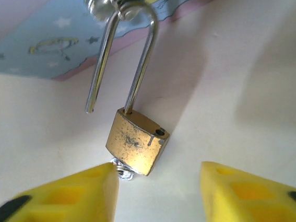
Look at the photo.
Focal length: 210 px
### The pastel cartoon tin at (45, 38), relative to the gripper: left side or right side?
Left, as far as I can tell.

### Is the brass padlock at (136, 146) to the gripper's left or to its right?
Pretty sure it's left.

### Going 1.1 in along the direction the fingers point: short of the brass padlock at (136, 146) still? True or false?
False.

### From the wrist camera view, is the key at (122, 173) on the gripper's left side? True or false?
True.

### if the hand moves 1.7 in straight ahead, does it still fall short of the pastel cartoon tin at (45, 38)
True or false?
False.

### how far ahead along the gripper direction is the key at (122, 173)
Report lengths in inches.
Around 0.9 in forward.

